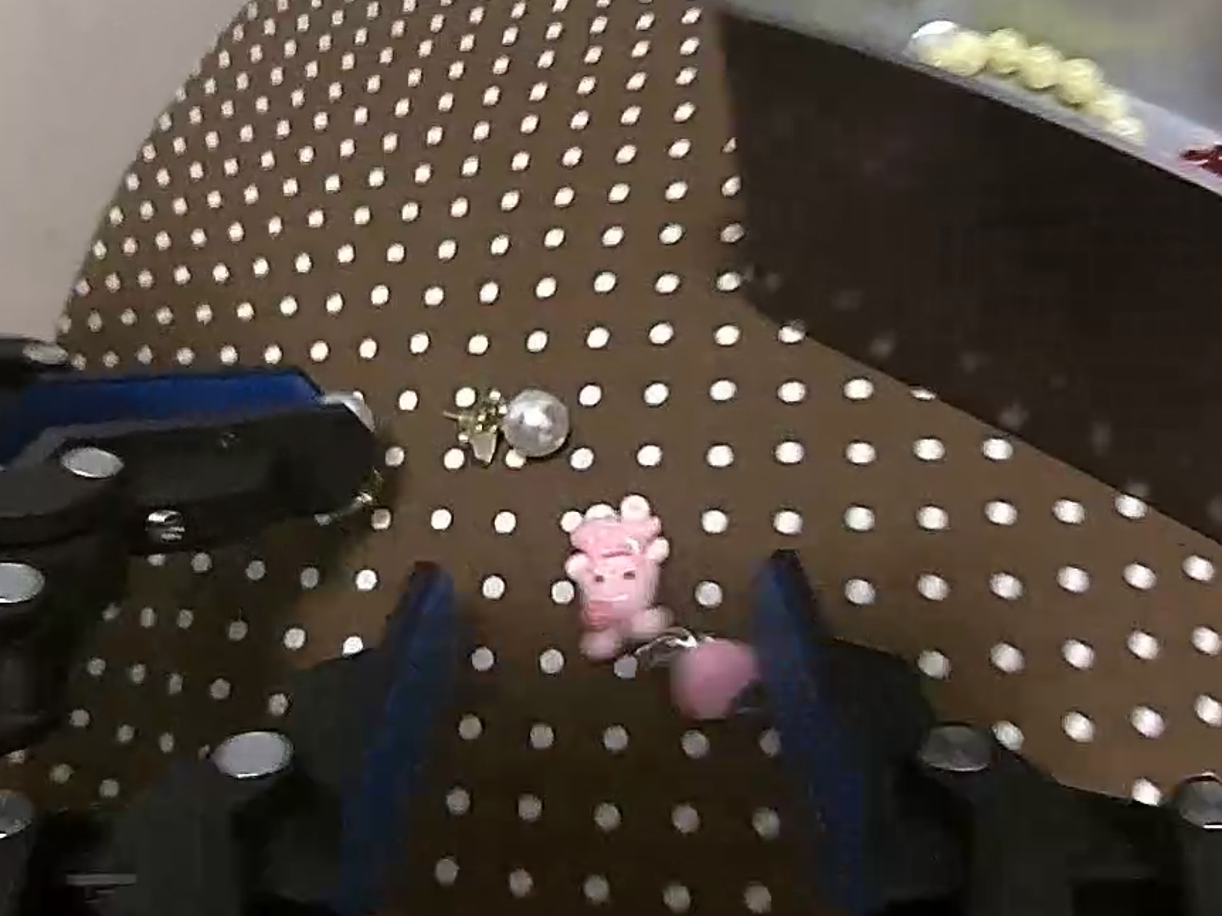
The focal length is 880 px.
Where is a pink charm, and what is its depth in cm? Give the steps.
Location: (615, 557)
Endpoints: (607, 507), (633, 643)
Span in the image = sqrt((633 - 607)^2 + (643 - 507)^2) = 138 px
Real span ≈ 2.3 cm
Depth = focal length * real span / span in the image = 880 * 2.3 / 138 = 14.7 cm
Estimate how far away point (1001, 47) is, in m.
0.174
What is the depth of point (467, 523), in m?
0.152
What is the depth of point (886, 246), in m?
0.123
